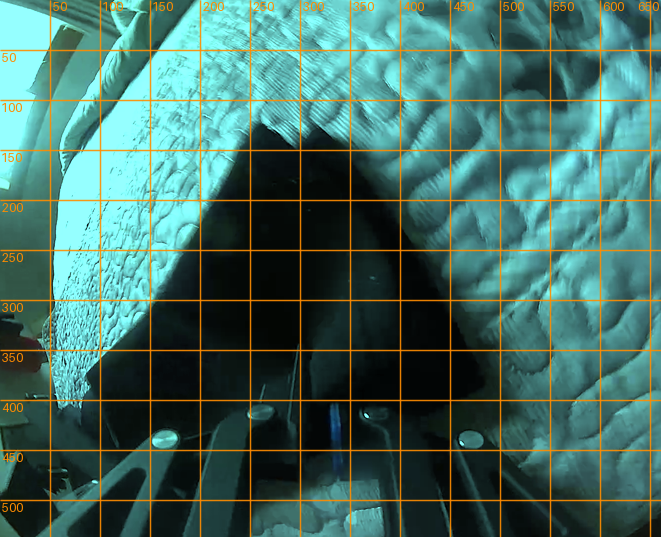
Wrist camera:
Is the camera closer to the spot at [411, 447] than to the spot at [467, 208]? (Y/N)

Y

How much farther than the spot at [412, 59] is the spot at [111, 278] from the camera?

about 18.1 cm

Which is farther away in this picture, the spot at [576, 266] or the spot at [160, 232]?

the spot at [160, 232]

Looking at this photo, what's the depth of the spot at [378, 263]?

about 9.9 cm

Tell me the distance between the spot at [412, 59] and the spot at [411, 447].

about 13.6 cm

